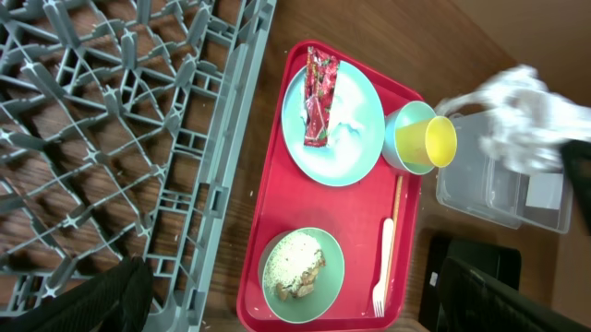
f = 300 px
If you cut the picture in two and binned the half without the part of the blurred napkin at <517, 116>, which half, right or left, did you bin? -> Left
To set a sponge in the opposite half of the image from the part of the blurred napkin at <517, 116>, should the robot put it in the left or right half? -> Left
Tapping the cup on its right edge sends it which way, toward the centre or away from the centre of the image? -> Toward the centre
